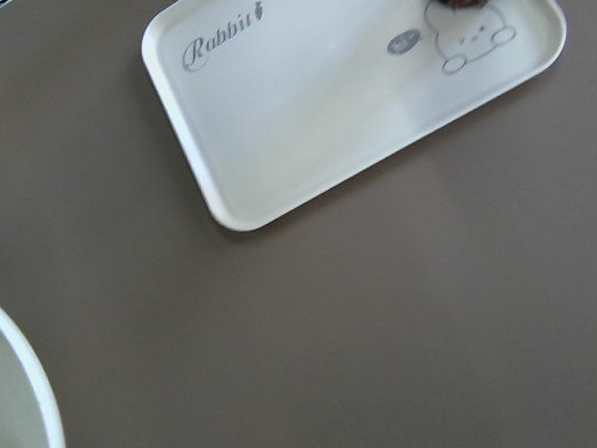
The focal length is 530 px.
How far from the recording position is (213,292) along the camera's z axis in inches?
18.27

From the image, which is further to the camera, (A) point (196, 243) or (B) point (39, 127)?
(B) point (39, 127)

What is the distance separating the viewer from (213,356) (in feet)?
1.501

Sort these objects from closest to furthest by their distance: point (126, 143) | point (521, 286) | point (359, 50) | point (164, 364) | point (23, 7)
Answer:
point (521, 286) < point (359, 50) < point (164, 364) < point (126, 143) < point (23, 7)

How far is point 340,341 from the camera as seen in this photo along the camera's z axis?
43.1 cm

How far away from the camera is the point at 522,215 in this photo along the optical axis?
401 millimetres

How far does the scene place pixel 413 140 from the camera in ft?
1.388

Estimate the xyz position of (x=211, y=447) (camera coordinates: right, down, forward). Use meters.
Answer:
(-0.073, 0.188, 0.449)

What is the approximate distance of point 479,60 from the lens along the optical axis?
1.342 ft

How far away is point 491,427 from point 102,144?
41.7 cm

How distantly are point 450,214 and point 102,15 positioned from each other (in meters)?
0.393

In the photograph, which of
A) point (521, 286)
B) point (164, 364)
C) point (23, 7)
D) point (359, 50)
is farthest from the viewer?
point (23, 7)

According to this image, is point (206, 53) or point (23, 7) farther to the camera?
point (23, 7)

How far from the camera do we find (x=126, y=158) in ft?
1.654

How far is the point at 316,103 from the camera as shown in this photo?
443 millimetres

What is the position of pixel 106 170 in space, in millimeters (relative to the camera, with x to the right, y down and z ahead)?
(-185, -52, 508)

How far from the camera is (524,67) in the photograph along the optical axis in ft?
1.329

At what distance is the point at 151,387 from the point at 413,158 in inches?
11.76

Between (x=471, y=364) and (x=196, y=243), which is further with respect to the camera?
(x=196, y=243)

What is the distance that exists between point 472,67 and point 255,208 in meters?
0.204

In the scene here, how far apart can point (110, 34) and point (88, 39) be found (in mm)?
26

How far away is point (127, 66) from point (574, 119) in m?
0.396

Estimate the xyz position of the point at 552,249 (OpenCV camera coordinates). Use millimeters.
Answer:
(183, 19, 394)
